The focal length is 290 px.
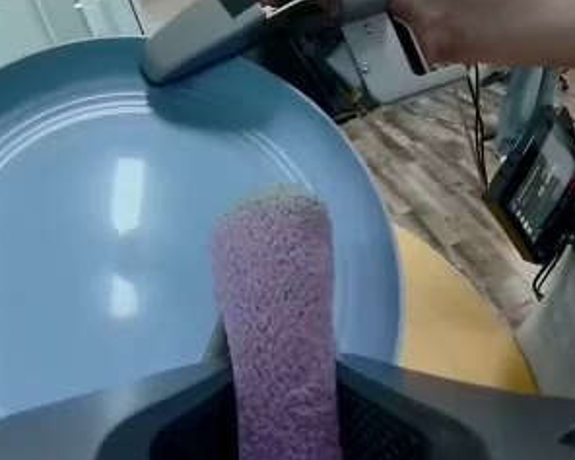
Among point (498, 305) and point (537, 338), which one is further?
point (498, 305)

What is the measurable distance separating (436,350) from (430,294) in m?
0.076

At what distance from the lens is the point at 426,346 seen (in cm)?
30.9

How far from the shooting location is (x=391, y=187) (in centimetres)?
178.5

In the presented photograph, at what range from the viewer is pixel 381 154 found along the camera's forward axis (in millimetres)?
2072

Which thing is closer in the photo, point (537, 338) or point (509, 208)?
point (509, 208)

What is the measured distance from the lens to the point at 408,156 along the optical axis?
1987mm

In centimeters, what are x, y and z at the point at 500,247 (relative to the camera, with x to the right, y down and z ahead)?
(105.5, 10.0, 128.5)

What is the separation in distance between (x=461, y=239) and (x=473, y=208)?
0.271 m

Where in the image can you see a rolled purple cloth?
[286, 396]

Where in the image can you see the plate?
(41, 262)

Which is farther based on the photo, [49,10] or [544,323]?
[49,10]

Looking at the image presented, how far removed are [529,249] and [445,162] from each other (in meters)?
1.924

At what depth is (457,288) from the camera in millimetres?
357

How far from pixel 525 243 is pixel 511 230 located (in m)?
0.019

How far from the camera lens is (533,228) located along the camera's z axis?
8.63 inches

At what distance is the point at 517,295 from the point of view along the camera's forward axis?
1.084 metres

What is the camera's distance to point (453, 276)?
37.0 centimetres

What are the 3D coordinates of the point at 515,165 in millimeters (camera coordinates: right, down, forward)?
(199, -53, 216)
